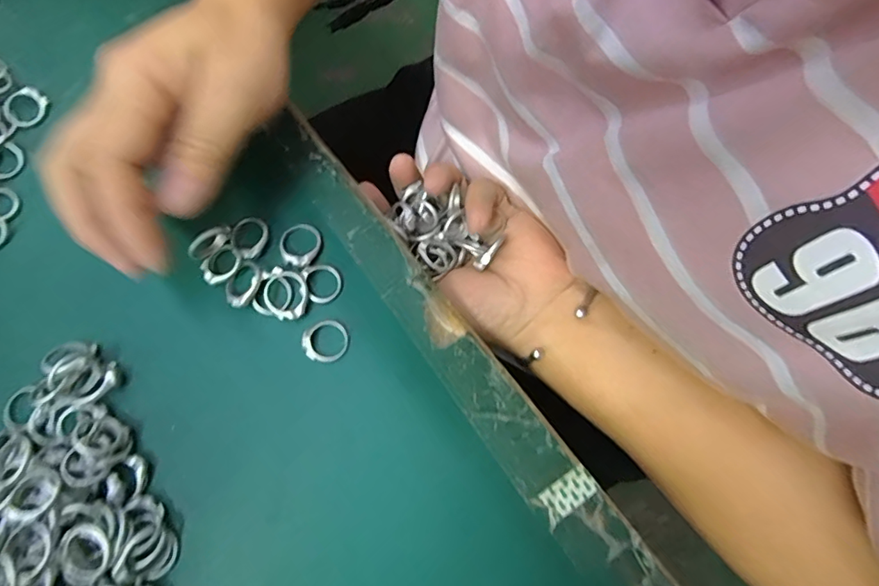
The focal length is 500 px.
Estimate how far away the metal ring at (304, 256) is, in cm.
25.1
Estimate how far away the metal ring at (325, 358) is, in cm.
23.6
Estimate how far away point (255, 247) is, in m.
0.251
